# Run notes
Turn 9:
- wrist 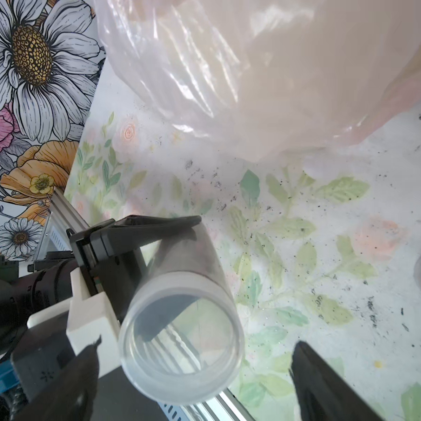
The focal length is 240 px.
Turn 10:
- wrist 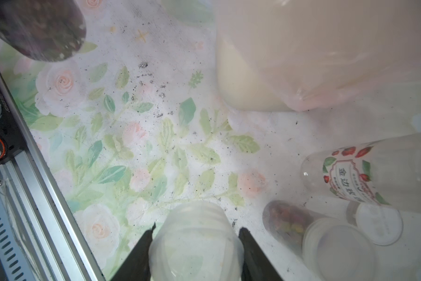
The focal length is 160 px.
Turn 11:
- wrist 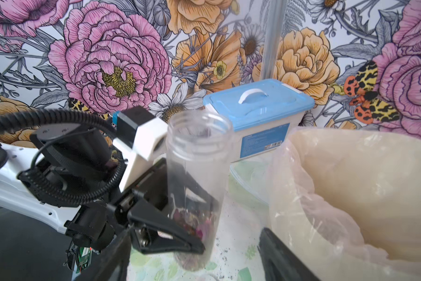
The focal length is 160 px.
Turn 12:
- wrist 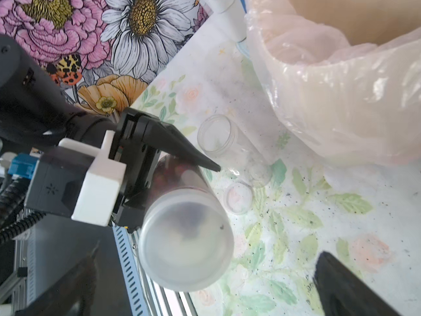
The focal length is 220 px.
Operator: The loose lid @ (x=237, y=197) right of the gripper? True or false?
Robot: true
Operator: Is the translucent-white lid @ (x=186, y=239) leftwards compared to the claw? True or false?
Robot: true
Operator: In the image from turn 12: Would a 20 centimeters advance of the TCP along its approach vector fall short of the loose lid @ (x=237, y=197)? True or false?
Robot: true
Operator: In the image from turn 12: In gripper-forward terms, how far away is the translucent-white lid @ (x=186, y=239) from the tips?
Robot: 2.3 centimeters
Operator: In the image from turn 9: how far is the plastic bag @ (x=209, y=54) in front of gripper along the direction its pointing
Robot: 4.8 centimeters
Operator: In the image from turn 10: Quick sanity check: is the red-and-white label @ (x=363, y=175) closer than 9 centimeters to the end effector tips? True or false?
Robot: false
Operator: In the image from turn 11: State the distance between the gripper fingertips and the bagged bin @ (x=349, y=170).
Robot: 37.0 centimeters
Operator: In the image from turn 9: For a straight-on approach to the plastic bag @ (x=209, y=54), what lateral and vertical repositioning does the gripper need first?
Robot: 0.5 centimeters to the right, 10.1 centimeters up
